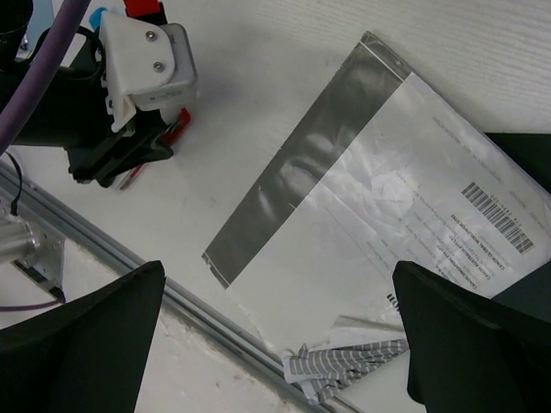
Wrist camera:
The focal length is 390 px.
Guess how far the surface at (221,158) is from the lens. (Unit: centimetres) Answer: It's 36.1 centimetres away.
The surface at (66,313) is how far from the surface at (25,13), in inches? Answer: approx 6.4 inches
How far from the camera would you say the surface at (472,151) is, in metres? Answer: It's 0.230 metres away.
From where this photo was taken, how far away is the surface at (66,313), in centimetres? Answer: Looks like 9.4 centimetres.
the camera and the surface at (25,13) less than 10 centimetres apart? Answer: No
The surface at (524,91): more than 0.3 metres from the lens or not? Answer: No
